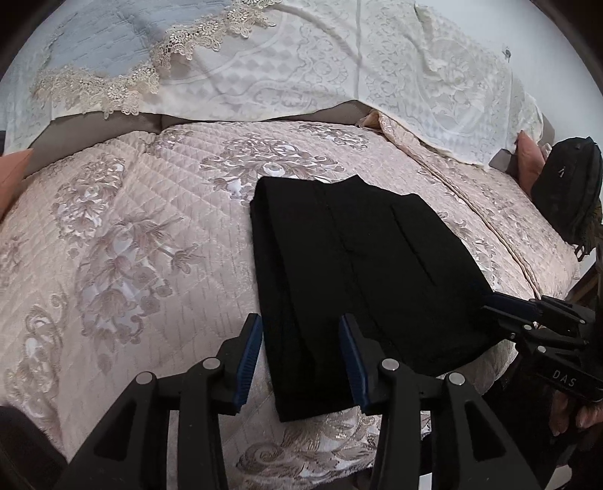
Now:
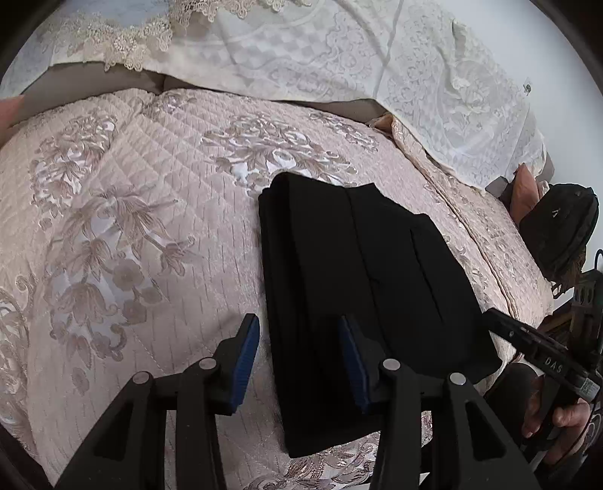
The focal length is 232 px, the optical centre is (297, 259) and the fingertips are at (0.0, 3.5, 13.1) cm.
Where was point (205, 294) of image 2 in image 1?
[207, 285]
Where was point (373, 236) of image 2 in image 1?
[352, 218]
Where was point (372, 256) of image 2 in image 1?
[351, 235]
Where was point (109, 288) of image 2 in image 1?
[130, 290]
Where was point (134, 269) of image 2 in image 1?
[149, 273]
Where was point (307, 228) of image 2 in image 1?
[286, 219]
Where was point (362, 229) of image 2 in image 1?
[340, 214]
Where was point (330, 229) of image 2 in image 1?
[308, 217]
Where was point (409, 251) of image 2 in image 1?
[391, 227]
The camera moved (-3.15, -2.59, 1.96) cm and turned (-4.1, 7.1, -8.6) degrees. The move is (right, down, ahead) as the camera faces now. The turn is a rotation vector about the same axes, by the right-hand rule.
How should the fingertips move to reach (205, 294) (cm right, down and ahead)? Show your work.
Match in image 1: (207, 285)
Lens distortion: small
Without the rotation = (207, 285) rotated by (4.1, -7.1, 8.6) degrees = (171, 253)
Parallax in y = 253 − 294 = -41 px
Pixels from centre = 253 − 259 = -6 px
Depth = (focal length × move down − pixels from centre × move ahead) / parallax = (232 × (-2.59) − (-6) × 1.96) / (-41) = (-600.88 − (-11.76)) / (-41) = -589.12 / (-41) = 14.4 cm
Right of the camera ≈ -6.1 cm
Down from the camera ≈ 2.4 cm
From the fingertips = (right, down, depth) − fingertips = (-6.1, 2.4, 14.4) − (0.0, 3.5, 13.1) = (-6.1, -1.1, 1.3) cm
Between the fingers? no
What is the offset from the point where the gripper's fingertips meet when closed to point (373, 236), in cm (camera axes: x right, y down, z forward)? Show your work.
Match in image 1: (352, 218)
Lens distortion: small
Without the rotation = (352, 218) rotated by (4.1, -7.1, 8.6) degrees = (330, 208)
Parallax in x = 330 − 373 = -43 px
Pixels from centre = 330 − 297 = 33 px
Depth = (focal length × move right − pixels from centre × move ahead) / parallax = (232 × (-3.15) − 33 × 1.96) / (-43) = (-730.8 − 64.68) / (-43) = -795.48 / (-43) = 18.5 cm
Right of the camera ≈ 6.3 cm
Down from the camera ≈ -1.9 cm
From the fingertips = (right, down, depth) − fingertips = (6.3, -1.9, 18.5) − (0.0, 3.5, 13.1) = (6.3, -5.4, 5.4) cm
Between the fingers? no
